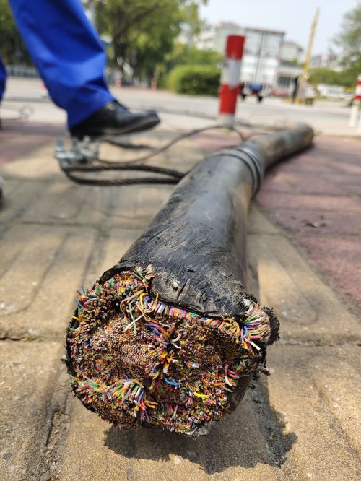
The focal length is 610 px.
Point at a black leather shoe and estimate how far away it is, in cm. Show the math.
Location: (114, 122)
Opposite edges: (70, 129), (157, 116)
Span in pixels = sqrt((157 - 70)**2 + (129 - 116)**2) = 88 px
Actual span ~ 26.0 cm
Distance = focal length * actual span / span in pixels = 610 * 26.0 / 88 = 180.2 cm
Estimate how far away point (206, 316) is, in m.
0.67
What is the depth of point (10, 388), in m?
0.77
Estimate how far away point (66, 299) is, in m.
0.92
